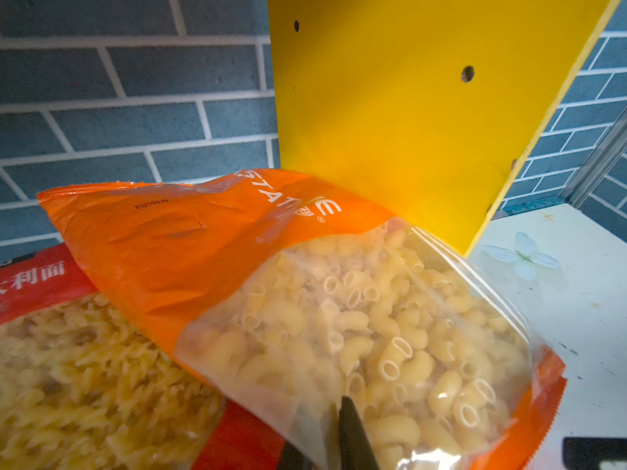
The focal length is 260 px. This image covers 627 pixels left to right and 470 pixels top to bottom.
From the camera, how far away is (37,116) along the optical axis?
24.1 centimetres

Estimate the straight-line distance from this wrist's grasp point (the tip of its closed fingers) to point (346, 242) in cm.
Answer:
8.3

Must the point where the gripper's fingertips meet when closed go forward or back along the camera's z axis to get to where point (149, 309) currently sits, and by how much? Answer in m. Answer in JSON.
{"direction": "forward", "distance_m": 0.022}

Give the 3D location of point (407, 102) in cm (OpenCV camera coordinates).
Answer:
(5.2, -6.7, 14.8)

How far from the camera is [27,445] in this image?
0.323ft

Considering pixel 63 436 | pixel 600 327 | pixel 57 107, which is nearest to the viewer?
pixel 63 436

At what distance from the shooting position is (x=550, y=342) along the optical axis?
31.7cm

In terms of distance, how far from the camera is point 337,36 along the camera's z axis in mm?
168

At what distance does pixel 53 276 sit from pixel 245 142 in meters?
0.20

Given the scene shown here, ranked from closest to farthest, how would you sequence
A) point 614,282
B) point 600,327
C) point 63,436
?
1. point 63,436
2. point 600,327
3. point 614,282

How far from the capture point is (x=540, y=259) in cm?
42.0

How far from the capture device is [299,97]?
8.65 inches

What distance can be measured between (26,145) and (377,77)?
305 millimetres

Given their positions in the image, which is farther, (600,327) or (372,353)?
(600,327)

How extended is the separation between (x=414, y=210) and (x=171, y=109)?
24.1 centimetres

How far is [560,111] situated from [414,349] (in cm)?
49.9

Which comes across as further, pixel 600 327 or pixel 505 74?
pixel 600 327

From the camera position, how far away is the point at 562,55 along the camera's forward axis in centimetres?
9.4

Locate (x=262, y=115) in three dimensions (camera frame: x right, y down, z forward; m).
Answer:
(-0.054, -0.117, 0.292)

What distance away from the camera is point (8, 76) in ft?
0.73

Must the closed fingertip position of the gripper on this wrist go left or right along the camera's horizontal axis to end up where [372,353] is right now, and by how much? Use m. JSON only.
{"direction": "right", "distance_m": 0.022}

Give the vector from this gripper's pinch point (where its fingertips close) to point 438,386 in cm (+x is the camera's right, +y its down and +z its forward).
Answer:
(5.0, 0.2, 1.6)

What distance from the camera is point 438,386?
4.15 inches

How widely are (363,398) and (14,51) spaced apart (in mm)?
326

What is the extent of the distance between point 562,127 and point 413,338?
0.53 metres

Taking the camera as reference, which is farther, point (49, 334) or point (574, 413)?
point (574, 413)

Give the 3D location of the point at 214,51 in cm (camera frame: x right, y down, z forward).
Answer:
(-8.7, -14.9, 24.9)
